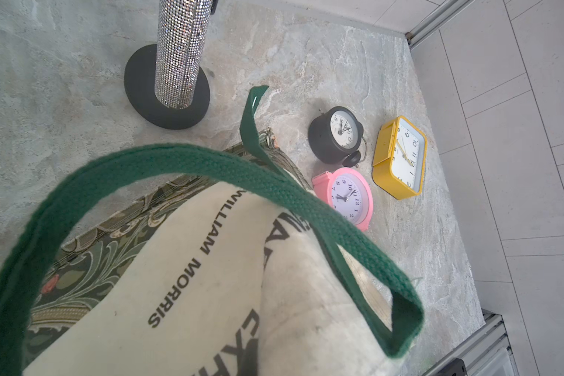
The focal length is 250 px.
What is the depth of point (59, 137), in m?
0.28
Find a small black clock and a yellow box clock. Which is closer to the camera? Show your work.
Small black clock: pixel (335, 132), depth ≈ 43.5 cm
Yellow box clock: pixel (399, 155), depth ≈ 50.0 cm
Compare the depths: 43.5 < 50.0
Answer: small black clock
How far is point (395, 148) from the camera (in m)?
0.50
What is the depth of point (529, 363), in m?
0.57
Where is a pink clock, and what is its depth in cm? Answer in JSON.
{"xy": [342, 189], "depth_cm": 43.8}
